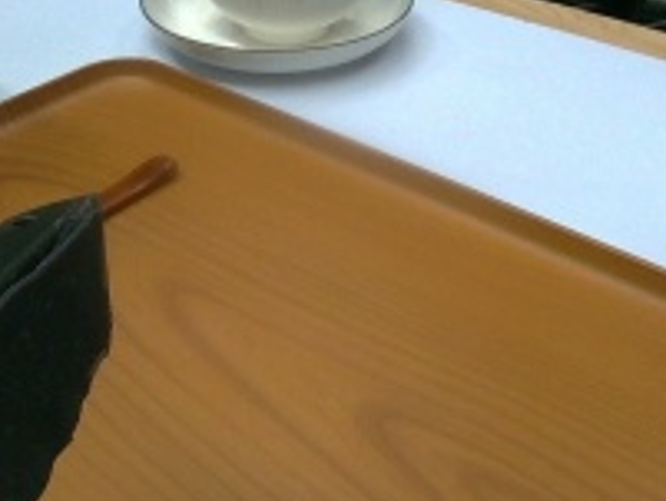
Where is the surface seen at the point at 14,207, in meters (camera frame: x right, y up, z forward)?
(-0.147, 0.020, 0.331)

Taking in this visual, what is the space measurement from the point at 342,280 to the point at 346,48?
179 millimetres

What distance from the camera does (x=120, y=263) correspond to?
11.93 inches

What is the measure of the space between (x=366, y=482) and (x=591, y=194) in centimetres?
19.4

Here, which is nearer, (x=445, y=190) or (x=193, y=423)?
(x=193, y=423)

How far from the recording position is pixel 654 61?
46.1 cm

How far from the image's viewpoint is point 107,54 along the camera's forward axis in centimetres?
45.7

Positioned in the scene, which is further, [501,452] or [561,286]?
[561,286]

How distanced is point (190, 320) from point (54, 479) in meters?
0.07

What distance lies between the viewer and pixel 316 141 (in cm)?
36.7

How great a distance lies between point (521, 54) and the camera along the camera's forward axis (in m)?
0.47

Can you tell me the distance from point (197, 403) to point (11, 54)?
31.5cm

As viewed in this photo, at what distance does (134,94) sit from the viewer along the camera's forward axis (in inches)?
16.21

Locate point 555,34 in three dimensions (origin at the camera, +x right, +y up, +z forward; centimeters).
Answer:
(15.4, 15.0, 49.1)

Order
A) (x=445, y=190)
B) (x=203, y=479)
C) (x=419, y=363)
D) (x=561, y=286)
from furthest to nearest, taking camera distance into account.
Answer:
(x=445, y=190)
(x=561, y=286)
(x=419, y=363)
(x=203, y=479)

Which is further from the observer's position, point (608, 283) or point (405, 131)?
point (405, 131)

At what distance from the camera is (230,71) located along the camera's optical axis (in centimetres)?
43.7

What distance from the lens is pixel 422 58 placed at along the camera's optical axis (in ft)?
1.50

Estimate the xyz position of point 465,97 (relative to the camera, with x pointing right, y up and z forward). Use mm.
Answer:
(78, 90, 421)

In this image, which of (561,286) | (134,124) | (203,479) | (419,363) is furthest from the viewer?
(134,124)

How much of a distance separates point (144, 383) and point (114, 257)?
0.234 ft

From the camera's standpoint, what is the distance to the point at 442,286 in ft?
0.97

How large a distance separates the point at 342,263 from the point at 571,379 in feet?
0.33
